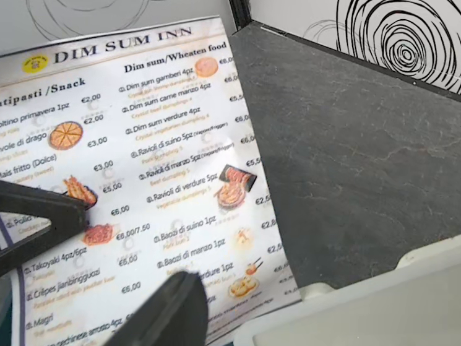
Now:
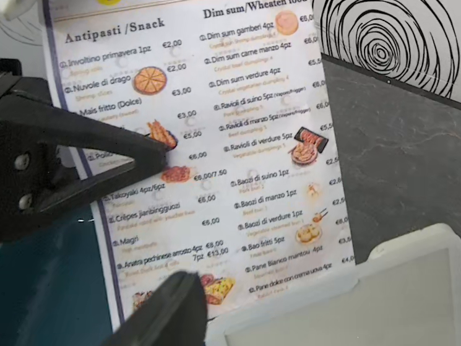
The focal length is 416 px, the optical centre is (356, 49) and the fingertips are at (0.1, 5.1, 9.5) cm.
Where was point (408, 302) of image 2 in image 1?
[436, 311]
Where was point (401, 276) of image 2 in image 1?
[430, 285]
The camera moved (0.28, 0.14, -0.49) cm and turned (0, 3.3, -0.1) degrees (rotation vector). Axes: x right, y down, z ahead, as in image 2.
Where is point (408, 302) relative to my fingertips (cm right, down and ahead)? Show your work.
Same point in image 1: (436, 311)
Lens distortion: small
With the camera's turn undone = (436, 311) rotated by (0, -3.3, 0.1) degrees = (411, 309)
Shift in y = 309 - 302 = 7 px, too small to triangulate
Estimated depth: about 27.5 cm
Right of the camera: about 3.4 cm
Down from the camera: about 15.6 cm
Offset = (right, down, depth) - fingertips = (3.4, 15.6, 27.5) - (0.1, 5.1, 9.5) = (3.3, 10.5, 18.0) cm
Between the fingers? no
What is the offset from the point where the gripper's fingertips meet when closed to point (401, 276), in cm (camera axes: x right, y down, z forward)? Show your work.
Same point in image 1: (430, 285)
Lens distortion: small
With the camera's turn undone = (430, 285) rotated by (0, -3.3, 0.1) degrees = (405, 283)
Shift in y = 283 - 276 = 7 px, too small to triangulate
Estimated depth: about 26.9 cm
Right of the camera: about 2.9 cm
Down from the camera: about 13.7 cm
Offset = (right, down, depth) - fingertips = (2.9, 13.7, 26.9) - (0.1, 5.1, 9.5) = (2.8, 8.6, 17.4) cm
Between the fingers? no
